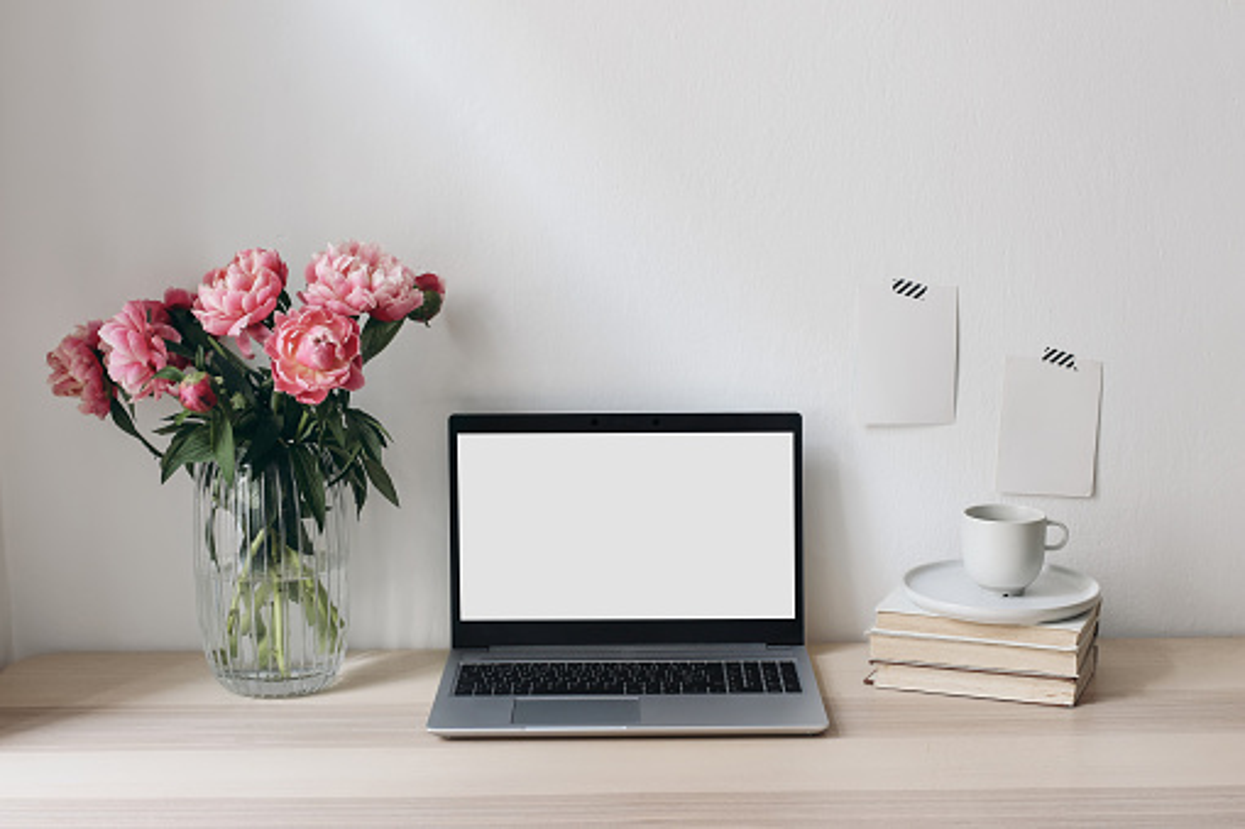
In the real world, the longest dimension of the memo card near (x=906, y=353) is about fifteen centimetres.
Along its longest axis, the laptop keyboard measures thirty-four centimetres.
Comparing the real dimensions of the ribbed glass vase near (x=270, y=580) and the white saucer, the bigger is the ribbed glass vase.
